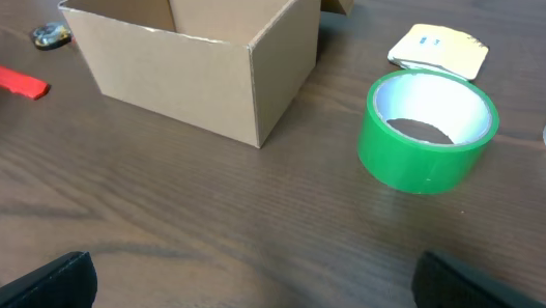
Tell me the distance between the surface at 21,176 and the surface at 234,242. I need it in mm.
202

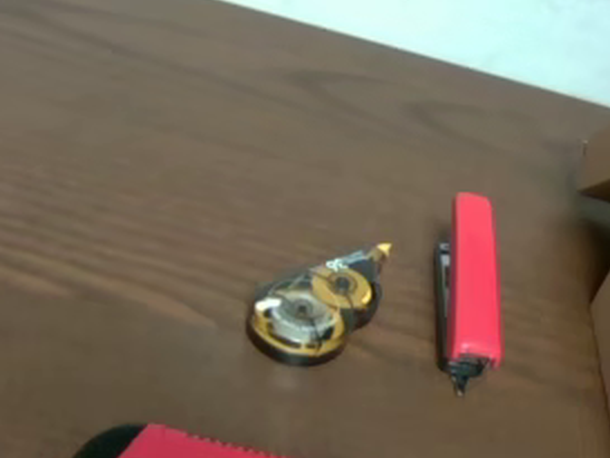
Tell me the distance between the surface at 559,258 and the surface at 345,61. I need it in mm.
238

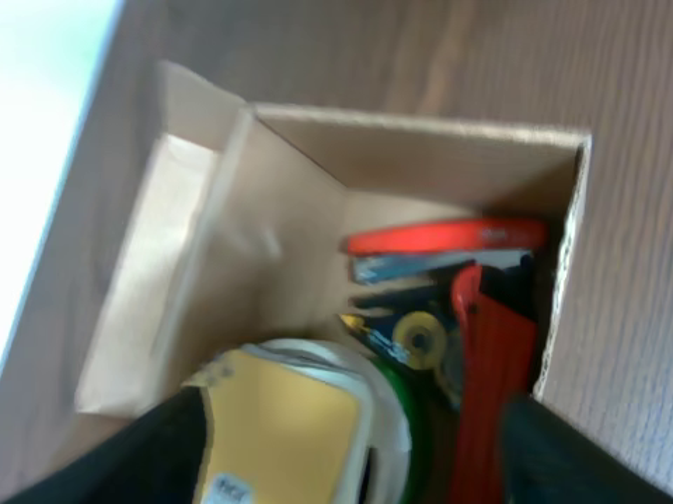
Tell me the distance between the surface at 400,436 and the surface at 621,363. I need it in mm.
110

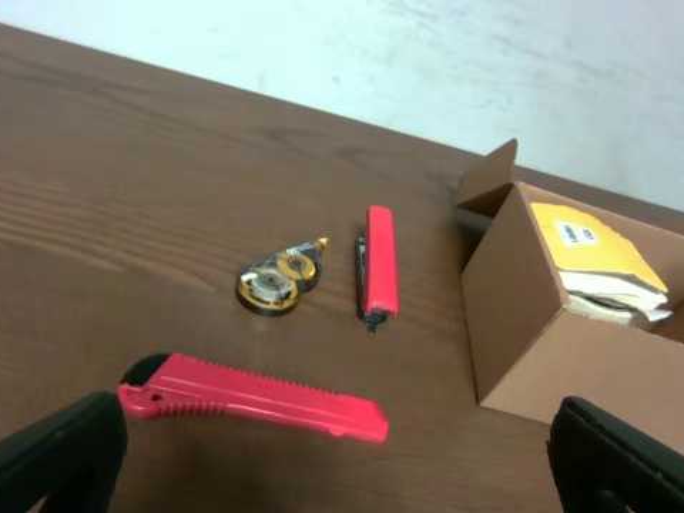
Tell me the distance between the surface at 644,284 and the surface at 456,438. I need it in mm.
156

